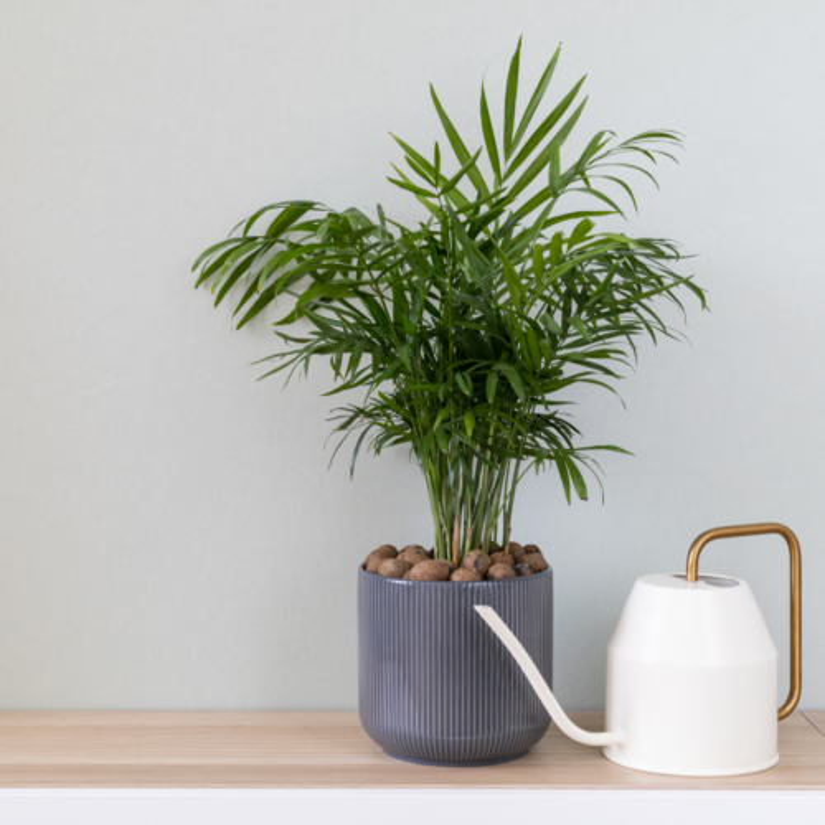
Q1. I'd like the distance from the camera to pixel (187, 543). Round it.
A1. It's roughly 91 centimeters from the lens.

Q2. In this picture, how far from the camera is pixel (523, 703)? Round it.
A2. Depth: 77 centimeters.

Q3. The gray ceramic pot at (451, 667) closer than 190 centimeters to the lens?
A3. yes

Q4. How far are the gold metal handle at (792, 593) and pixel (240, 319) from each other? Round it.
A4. Roughly 43 centimeters in a straight line.

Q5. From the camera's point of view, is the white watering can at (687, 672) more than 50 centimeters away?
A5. yes

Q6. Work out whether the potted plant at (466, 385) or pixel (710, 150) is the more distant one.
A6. Pixel (710, 150) is deeper.

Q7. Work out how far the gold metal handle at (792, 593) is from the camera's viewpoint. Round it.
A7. Somewhere near 82 centimeters.

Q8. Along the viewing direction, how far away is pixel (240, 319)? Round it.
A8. The camera is 90 centimeters from pixel (240, 319).

